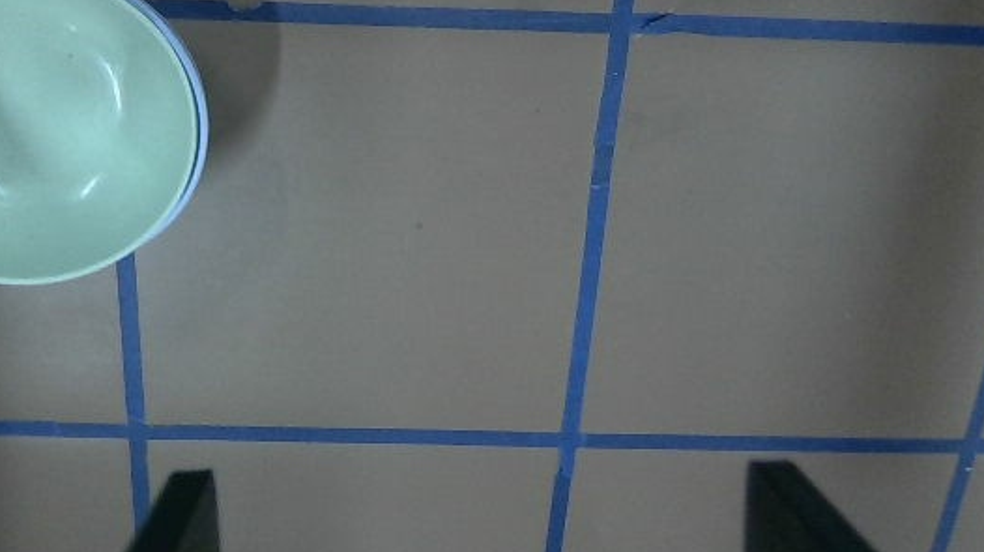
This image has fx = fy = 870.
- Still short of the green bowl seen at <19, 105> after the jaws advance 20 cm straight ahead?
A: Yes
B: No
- A: Yes
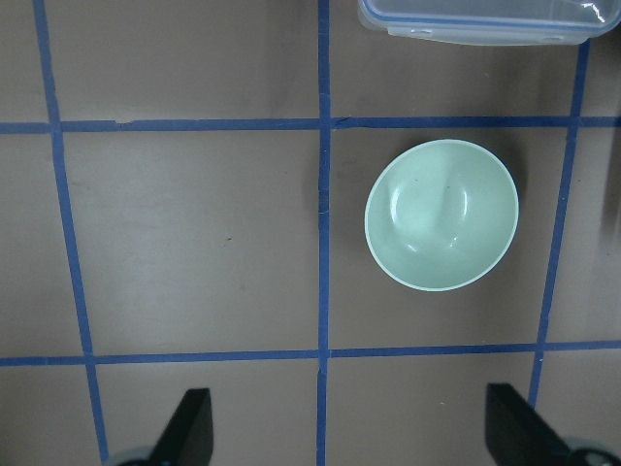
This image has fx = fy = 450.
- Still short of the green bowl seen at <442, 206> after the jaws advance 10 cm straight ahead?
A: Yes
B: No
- A: Yes
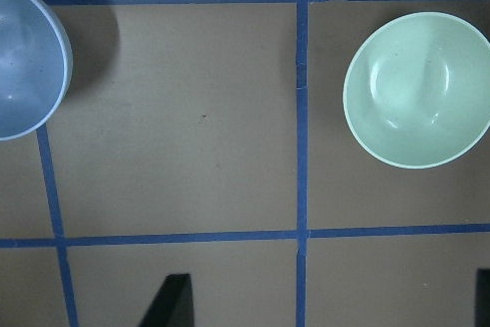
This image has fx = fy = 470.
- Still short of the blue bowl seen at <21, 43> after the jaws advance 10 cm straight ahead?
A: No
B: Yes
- B: Yes
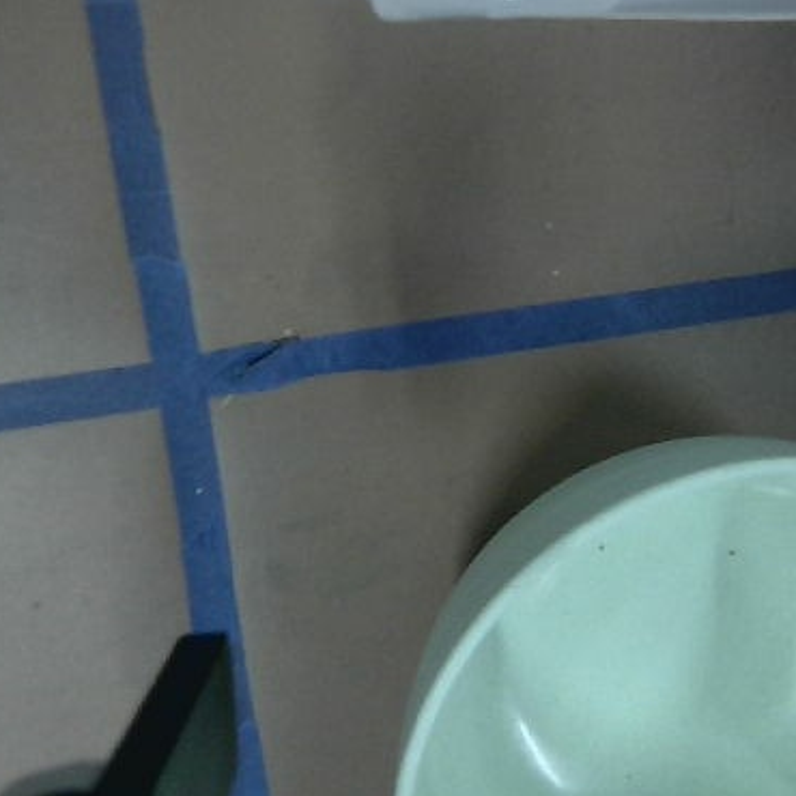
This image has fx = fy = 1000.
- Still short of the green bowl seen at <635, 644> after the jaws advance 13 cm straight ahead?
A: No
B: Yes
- A: No
